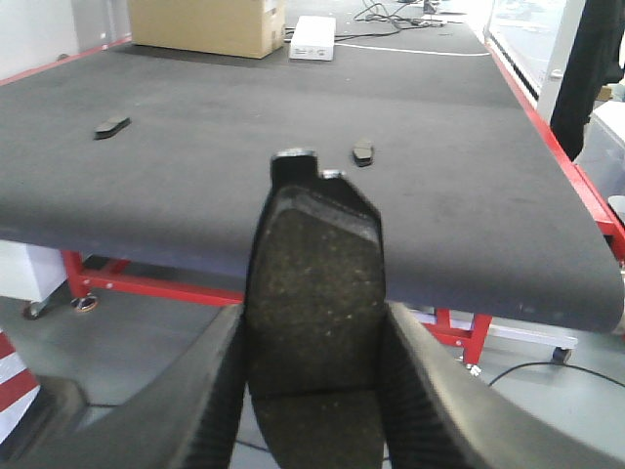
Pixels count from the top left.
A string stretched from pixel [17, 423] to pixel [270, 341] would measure 138.5 cm.
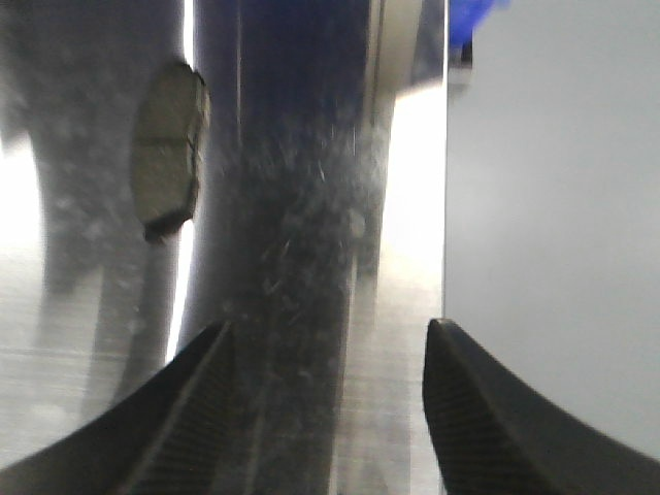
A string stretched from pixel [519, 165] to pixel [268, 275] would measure 83.2 cm.
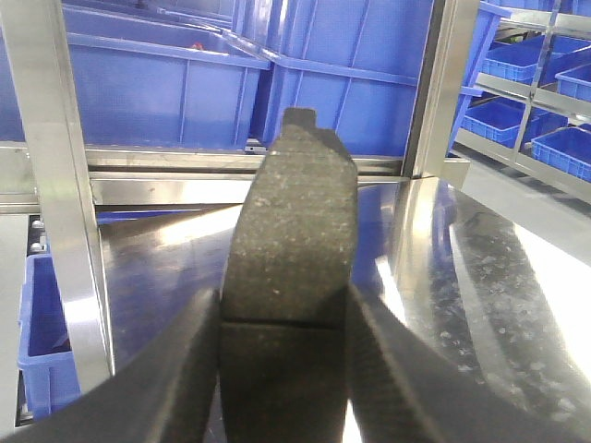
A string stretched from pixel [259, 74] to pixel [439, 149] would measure 35.7 cm.
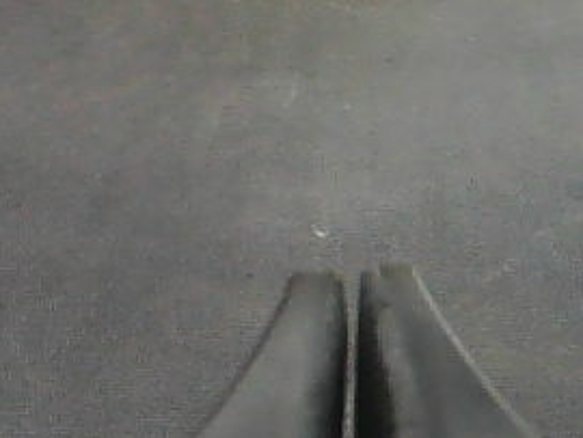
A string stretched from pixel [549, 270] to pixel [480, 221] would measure 5.1 cm.
